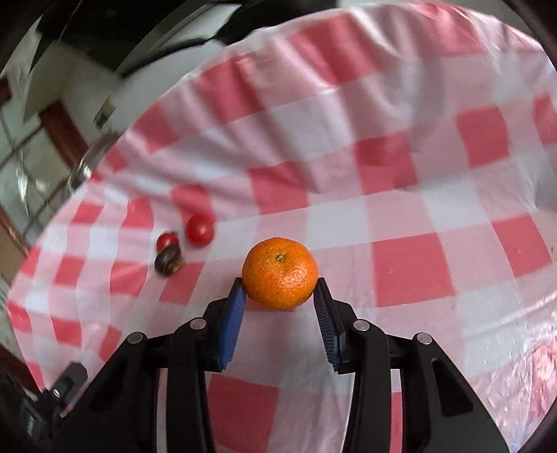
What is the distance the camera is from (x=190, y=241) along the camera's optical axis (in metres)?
0.241

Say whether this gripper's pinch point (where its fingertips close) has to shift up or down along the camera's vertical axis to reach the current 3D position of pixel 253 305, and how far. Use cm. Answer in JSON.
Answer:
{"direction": "down", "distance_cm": 2.3}

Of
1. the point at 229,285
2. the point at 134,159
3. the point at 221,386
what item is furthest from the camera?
the point at 134,159

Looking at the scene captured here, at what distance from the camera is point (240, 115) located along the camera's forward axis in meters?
0.167

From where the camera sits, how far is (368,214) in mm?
178

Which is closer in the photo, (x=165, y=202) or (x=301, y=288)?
(x=301, y=288)

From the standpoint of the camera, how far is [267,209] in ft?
0.778

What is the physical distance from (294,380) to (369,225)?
0.132 m

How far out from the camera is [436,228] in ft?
0.450

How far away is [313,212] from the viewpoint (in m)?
0.211

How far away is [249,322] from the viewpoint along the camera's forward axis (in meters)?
0.152

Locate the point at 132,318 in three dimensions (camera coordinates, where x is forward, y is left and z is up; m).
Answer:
(0.212, 0.190, -0.112)

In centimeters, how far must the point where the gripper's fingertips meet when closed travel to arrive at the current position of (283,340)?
3.8

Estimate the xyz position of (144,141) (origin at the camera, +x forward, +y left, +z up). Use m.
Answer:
(0.205, 0.162, 0.108)

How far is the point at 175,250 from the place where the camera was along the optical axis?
23.1 centimetres

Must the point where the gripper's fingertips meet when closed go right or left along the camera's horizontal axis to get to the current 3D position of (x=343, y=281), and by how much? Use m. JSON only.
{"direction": "right", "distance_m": 0.045}

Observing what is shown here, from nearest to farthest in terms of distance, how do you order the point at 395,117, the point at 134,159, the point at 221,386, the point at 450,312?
1. the point at 450,312
2. the point at 221,386
3. the point at 395,117
4. the point at 134,159

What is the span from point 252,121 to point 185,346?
0.175 meters

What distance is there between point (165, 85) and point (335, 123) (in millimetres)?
889

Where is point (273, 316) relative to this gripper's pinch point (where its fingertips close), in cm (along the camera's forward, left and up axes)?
(2.0, 0.5, -2.7)

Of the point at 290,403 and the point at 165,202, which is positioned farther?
the point at 165,202

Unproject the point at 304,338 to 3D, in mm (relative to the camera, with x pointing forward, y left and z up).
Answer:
(128, -16, -71)

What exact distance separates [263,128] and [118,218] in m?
0.268

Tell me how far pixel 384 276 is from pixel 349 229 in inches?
2.18

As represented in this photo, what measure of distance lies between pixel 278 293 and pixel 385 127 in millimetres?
159

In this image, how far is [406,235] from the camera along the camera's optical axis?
147mm
